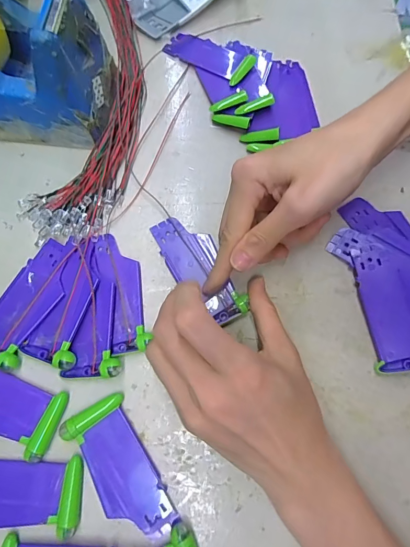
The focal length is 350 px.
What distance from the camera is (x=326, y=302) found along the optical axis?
0.262 meters

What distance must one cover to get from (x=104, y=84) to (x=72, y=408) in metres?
0.238

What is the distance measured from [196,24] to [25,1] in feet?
0.526

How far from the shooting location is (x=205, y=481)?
0.770 ft

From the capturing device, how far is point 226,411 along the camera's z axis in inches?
7.37

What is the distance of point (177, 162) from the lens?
0.940ft

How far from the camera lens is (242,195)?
227 mm

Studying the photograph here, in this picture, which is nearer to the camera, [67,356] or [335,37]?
[67,356]

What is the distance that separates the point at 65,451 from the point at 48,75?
241 millimetres

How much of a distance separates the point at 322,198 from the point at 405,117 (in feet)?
0.234

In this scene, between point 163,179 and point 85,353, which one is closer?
point 85,353

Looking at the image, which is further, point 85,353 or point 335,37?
point 335,37

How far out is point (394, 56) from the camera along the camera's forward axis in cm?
30.4

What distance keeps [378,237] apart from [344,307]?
0.057 meters

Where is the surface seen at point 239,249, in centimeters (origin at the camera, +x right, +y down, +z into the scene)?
(2.2, -1.7, 23.3)

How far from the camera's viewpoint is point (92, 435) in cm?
23.3

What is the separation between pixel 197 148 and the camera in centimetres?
28.9

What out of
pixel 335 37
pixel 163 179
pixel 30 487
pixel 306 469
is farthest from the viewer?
pixel 335 37

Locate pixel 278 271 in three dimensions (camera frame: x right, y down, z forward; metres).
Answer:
(0.055, -0.002, 0.268)

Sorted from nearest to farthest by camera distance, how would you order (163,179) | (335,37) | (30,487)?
1. (30,487)
2. (163,179)
3. (335,37)

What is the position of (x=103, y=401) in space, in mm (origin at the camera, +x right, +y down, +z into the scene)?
(-69, 85, 239)

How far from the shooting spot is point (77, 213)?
257 millimetres

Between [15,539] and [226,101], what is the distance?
1.112ft
